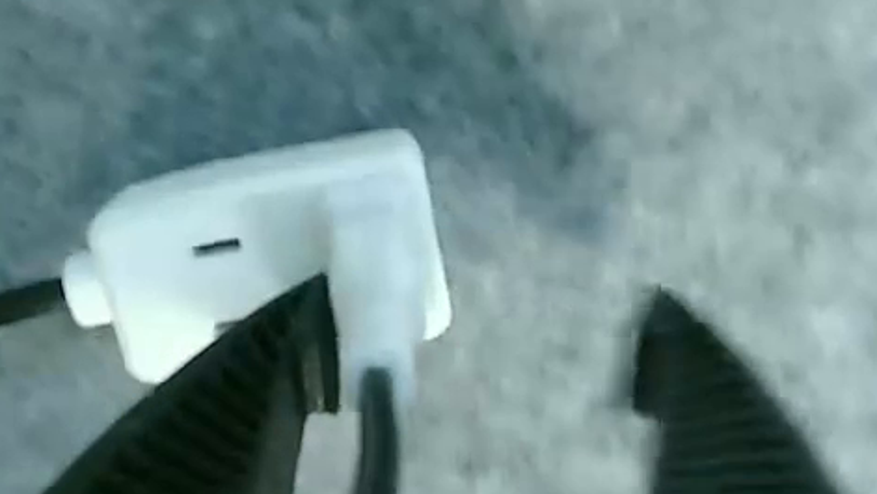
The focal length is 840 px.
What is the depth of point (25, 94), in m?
0.139
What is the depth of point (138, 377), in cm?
13.5
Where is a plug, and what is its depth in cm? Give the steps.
Location: (196, 247)
Edge pixels: (77, 322), (440, 256)
Size in the image = √((440 - 77)² + (322 - 256)²) = 369 px
Real size ≈ 5.9 cm
Distance from the camera = focal length × real size / size in the image = 840 × 5.9 / 369 = 13.4 cm
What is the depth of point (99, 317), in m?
0.135
